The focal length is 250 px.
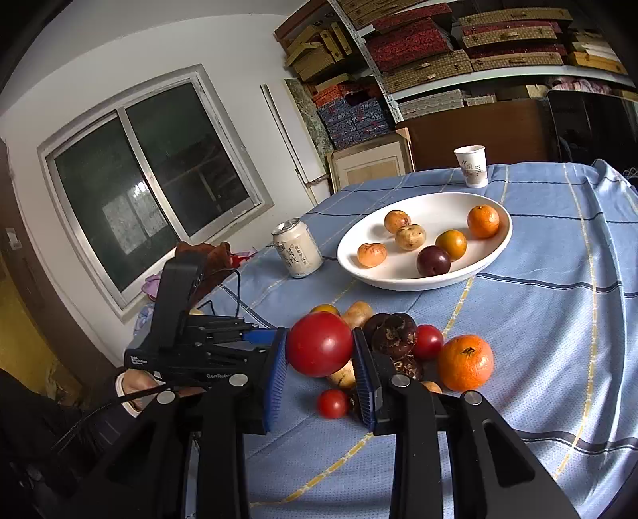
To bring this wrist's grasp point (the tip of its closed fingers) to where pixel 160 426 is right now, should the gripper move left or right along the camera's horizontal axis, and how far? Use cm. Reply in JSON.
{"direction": "left", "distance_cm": 4.7}

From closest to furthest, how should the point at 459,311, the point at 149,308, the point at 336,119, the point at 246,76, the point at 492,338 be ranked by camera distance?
the point at 492,338 < the point at 459,311 < the point at 149,308 < the point at 246,76 < the point at 336,119

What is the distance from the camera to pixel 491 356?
0.140m

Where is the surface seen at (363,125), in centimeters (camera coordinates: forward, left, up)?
(145.1, -29.2, 100.0)

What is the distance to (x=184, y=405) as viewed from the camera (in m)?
0.065

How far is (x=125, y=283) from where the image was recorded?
1097 millimetres

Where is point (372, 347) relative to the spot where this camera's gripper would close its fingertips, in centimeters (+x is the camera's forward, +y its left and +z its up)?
(6.7, -4.2, -2.6)

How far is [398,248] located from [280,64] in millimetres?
1878

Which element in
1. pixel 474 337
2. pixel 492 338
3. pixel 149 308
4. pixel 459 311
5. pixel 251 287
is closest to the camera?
pixel 474 337

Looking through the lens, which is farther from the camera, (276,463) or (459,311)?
(459,311)

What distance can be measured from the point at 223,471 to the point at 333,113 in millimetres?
1925

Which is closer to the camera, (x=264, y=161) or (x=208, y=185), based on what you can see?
(x=208, y=185)

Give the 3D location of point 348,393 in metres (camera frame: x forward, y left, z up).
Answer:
(0.187, -0.023, -0.101)

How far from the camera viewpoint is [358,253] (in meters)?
0.334

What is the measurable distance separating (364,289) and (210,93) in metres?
1.655

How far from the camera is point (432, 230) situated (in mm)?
361

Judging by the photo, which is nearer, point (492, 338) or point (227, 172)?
point (492, 338)

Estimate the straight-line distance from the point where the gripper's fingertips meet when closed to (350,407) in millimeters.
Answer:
95

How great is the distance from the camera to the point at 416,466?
41 mm

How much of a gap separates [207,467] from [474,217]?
0.342 m

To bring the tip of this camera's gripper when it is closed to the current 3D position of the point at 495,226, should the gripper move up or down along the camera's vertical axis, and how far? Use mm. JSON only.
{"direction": "up", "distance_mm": 95}

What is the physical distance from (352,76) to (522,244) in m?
1.815

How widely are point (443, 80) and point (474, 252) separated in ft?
4.006

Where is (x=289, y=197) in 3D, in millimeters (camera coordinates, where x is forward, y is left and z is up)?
(1617, 212, 514)

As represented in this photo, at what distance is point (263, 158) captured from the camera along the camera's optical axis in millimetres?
1455

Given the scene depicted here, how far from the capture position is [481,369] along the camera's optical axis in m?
0.136

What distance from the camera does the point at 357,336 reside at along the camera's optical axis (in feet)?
0.371
